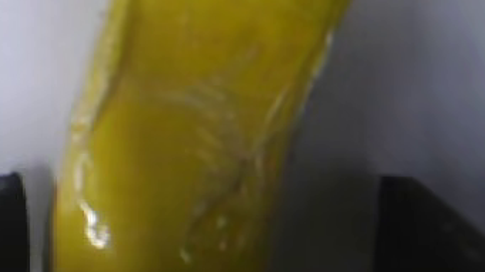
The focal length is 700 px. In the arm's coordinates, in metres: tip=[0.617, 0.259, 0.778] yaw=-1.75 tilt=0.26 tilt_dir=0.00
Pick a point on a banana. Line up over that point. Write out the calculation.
Banana: at (228, 91)
Going straight down, the gripper lands at: (201, 231)
Error right in the image ≈ 0.004 m
Error up in the image ≈ 0.028 m
Image right, in the arm's axes = (cos(yaw), sin(yaw)) = (cos(-1.75), sin(-1.75)) = (-0.178, -0.984)
Image up, in the arm's axes = (-sin(yaw), cos(yaw)) = (0.984, -0.178)
Move = error right × image right + error up × image up = 0.004 × (-0.178, -0.984) + 0.028 × (0.984, -0.178) = (0.027, -0.009) m
Goal = tip + move = (0.617, 0.259) + (0.027, -0.009) = (0.644, 0.250) m
Distance to move = √(0.027² + (-0.009)²) = 0.028 m
Lined up already (within 0.02 m)? 0.028 ≥ 0.02, so no
